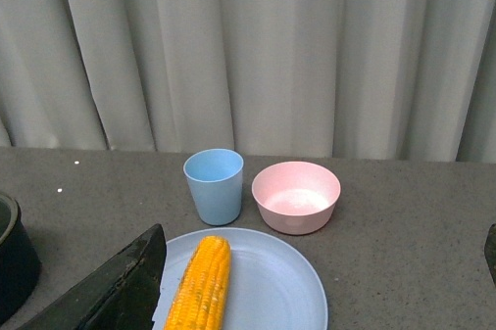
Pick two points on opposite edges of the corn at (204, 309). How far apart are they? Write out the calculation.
Actual size ≈ 4.9 cm
Edges: (173, 303), (224, 313)
Size in pixels = √((224 − 173)² + (313 − 303)²) = 52 px
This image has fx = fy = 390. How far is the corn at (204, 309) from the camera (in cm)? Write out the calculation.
Distance from the camera = focal length × actual size / size in pixels = 390 × 4.9 / 52 = 36.8 cm
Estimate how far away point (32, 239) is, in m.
0.513
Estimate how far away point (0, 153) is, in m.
0.703
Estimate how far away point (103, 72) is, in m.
0.599
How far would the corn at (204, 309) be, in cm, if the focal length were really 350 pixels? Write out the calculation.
Distance from the camera = focal length × actual size / size in pixels = 350 × 4.9 / 52 = 33.0 cm
